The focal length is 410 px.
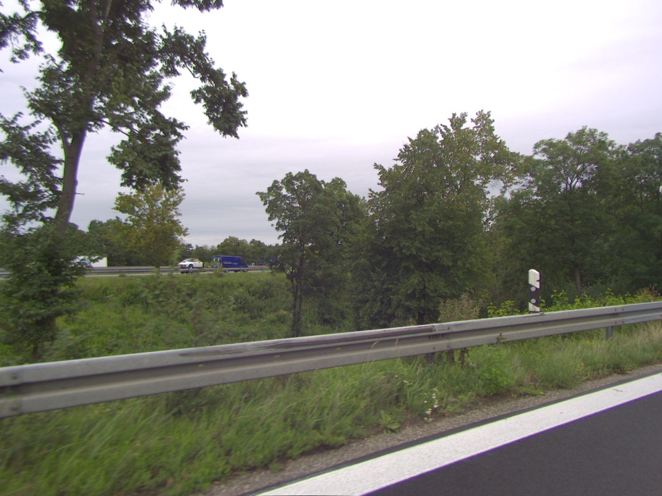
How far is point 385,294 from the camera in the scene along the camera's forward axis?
20888mm

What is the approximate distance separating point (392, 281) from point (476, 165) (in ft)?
23.9

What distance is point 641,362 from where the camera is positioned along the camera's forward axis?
18.7 ft

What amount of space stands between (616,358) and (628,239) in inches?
1530

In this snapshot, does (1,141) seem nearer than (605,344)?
No

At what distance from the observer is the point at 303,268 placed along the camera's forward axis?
33.8 m

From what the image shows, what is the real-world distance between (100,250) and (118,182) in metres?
1.53

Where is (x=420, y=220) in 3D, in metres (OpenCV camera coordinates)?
(4.17, -1.23, 19.32)

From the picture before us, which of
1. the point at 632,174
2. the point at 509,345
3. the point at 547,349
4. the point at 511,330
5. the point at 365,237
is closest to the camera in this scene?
the point at 547,349

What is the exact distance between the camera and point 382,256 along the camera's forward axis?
859 inches

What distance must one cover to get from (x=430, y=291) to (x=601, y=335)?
13596 millimetres

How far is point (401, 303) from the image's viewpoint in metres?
20.3

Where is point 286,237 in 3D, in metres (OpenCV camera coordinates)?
(-4.14, -0.93, 37.69)

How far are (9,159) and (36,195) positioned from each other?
0.90 m

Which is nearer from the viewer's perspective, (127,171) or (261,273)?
(127,171)

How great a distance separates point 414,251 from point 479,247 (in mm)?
2955

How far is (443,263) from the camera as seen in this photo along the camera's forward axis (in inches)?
821

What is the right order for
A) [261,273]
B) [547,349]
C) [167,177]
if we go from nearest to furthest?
[547,349] < [167,177] < [261,273]

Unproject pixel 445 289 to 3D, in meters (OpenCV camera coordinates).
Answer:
(5.51, 1.93, 20.01)

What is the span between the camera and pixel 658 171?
106ft

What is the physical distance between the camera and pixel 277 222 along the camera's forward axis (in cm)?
3715

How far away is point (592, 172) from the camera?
33.4 metres

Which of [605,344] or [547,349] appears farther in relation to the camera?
[605,344]
